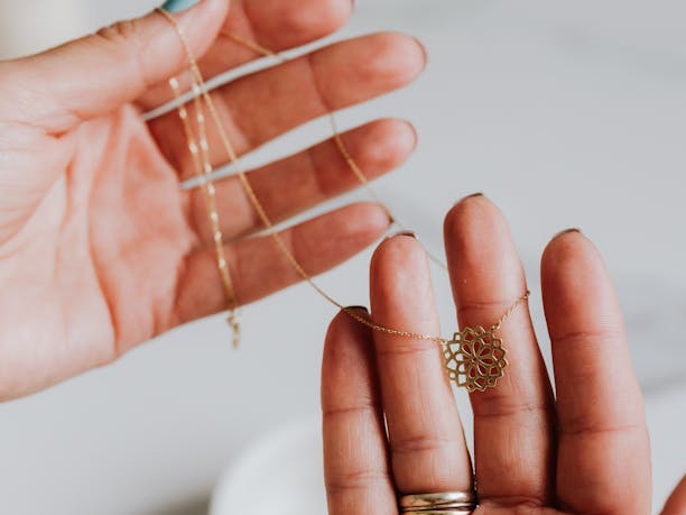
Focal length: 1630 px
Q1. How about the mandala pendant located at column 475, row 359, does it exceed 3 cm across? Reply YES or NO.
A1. NO.

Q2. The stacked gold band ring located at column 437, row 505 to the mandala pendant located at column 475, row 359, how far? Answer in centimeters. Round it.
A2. 4 cm.

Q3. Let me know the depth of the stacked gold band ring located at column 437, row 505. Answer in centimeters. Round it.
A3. 41 cm.

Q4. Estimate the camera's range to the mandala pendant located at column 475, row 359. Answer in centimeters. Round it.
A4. 41 cm.

